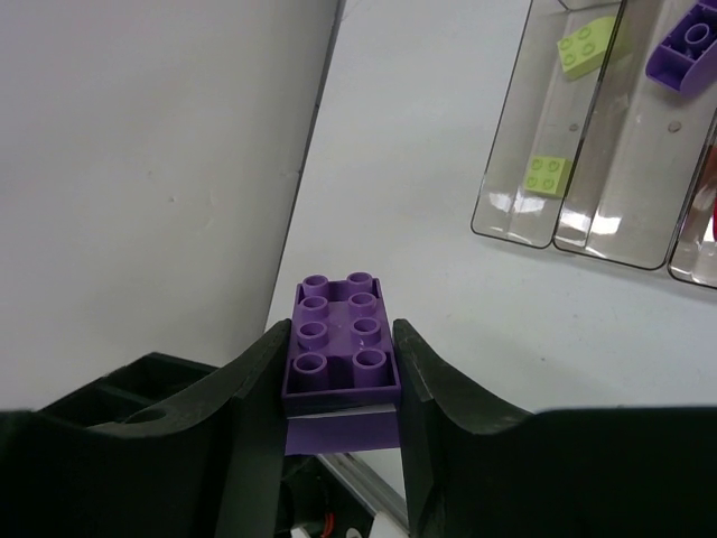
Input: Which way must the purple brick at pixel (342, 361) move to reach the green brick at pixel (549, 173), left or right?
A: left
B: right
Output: B: right
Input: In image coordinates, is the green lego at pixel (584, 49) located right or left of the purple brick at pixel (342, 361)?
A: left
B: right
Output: B: right
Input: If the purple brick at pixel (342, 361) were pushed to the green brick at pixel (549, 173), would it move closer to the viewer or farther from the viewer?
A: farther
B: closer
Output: A: farther
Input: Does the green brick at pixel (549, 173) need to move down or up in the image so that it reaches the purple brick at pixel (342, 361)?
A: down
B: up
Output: A: down
